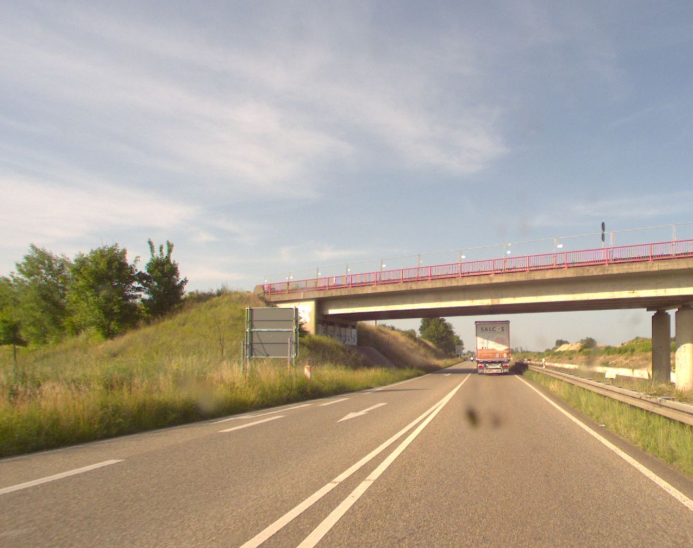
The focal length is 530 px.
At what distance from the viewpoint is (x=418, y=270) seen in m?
37.7

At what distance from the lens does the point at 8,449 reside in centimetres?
1055

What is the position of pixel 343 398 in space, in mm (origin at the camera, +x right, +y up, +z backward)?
(-13, -4673, -20469)

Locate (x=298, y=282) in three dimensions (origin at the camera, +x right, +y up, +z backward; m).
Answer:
(-3.43, -0.83, -46.25)

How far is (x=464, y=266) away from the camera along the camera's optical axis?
34834 millimetres

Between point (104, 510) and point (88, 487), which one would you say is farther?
point (88, 487)

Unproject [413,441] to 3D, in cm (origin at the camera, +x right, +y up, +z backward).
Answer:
(120, -293, -921)

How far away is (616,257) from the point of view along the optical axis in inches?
1086

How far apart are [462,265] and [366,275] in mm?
8440

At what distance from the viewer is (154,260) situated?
48423 millimetres

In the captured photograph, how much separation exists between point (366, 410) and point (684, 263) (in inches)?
790

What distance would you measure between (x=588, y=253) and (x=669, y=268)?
188 inches

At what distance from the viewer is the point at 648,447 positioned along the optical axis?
700 cm

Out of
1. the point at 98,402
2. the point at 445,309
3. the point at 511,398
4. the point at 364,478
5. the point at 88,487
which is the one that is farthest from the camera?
the point at 445,309

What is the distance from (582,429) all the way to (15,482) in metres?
9.09

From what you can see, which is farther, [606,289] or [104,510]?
[606,289]

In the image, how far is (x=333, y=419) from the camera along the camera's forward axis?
1316 cm

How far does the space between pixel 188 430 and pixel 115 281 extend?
3710 cm

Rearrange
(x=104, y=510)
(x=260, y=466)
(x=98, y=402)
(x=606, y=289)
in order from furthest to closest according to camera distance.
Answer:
1. (x=606, y=289)
2. (x=98, y=402)
3. (x=260, y=466)
4. (x=104, y=510)

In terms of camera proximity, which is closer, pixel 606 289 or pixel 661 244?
pixel 661 244

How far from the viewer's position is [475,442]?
8.89 m

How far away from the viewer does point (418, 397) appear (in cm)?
1961

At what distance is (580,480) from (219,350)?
1303 inches
